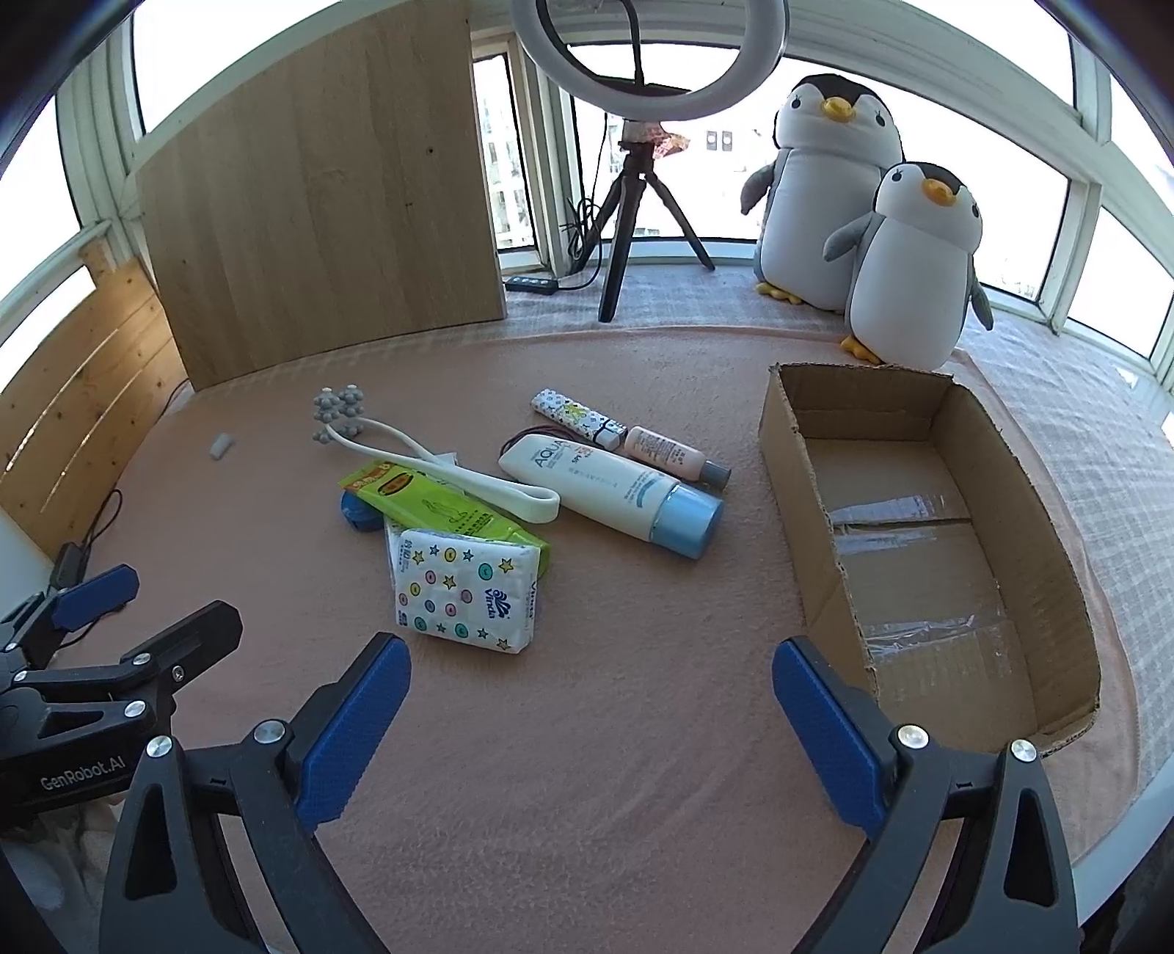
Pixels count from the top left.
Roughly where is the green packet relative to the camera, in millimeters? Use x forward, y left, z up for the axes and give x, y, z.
(276, 110, 5)
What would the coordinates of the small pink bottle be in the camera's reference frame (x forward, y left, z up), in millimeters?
(297, -38, 42)
